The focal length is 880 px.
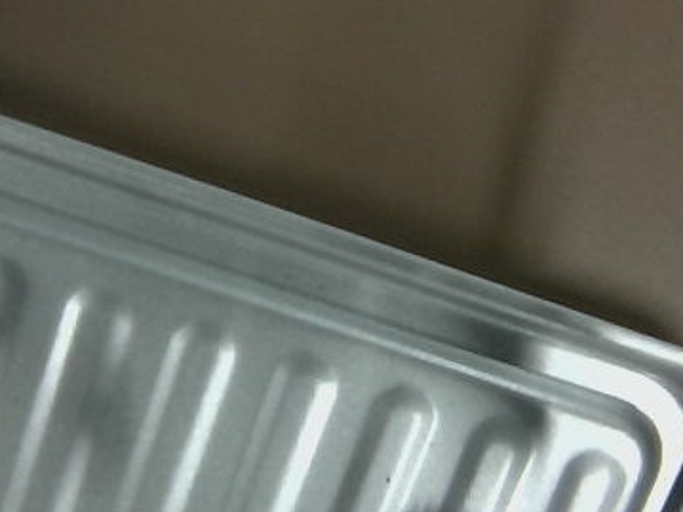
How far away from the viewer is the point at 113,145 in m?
0.159

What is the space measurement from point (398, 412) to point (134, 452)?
0.051 m

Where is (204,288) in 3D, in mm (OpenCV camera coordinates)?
(-25, 6, 163)

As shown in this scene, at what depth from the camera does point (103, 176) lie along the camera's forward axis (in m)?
0.153

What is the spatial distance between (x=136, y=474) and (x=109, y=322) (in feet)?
0.100

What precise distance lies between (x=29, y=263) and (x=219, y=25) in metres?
0.055

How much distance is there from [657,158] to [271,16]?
7.5 cm

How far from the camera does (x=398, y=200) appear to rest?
0.162 m

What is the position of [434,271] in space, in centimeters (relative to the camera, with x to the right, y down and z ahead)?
(1.7, 0.3, 15.7)

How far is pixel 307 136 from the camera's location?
0.159 m

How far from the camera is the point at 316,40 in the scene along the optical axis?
156 millimetres

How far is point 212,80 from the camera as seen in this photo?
0.157 meters

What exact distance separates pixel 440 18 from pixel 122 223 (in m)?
0.068

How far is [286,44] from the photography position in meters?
0.156

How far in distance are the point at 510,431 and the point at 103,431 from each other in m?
0.077

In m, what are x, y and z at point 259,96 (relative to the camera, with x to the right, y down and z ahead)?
(-0.015, -0.029, 0.158)

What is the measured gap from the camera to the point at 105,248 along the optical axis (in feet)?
0.527

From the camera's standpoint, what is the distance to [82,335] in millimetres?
164
